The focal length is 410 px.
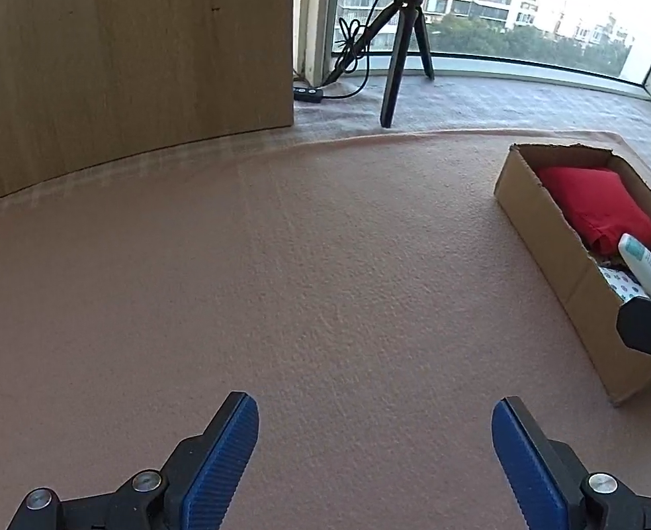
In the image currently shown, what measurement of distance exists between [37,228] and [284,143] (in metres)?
0.288

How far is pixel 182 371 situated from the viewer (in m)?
0.262

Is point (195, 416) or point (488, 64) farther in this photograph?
point (488, 64)

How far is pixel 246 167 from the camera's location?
40.5 centimetres

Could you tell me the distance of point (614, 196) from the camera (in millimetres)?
327

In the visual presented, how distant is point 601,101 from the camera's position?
25.37 inches

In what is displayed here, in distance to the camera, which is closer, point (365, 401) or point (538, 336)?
point (365, 401)

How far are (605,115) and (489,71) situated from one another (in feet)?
0.804

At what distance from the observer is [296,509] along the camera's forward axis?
207 millimetres

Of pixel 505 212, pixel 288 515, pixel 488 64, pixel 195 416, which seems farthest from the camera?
pixel 488 64

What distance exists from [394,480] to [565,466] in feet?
0.564

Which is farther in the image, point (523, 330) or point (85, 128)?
point (85, 128)

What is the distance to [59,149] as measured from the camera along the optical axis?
15.04 inches

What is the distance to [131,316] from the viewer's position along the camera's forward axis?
0.288 meters

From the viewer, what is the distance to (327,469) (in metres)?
0.223

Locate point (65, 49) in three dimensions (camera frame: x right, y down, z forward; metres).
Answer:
(-0.279, -0.226, 0.319)

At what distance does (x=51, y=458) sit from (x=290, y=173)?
0.330 metres

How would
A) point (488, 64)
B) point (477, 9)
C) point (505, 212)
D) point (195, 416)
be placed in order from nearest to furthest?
1. point (195, 416)
2. point (505, 212)
3. point (477, 9)
4. point (488, 64)

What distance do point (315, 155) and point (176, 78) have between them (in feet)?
0.582

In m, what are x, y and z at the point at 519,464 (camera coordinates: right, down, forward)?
(0.047, 0.049, 0.082)

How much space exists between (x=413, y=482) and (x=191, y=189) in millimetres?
323

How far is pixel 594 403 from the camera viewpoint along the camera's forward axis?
0.246m

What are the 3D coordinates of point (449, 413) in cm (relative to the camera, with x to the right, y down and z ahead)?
(8.1, 9.8, 24.8)
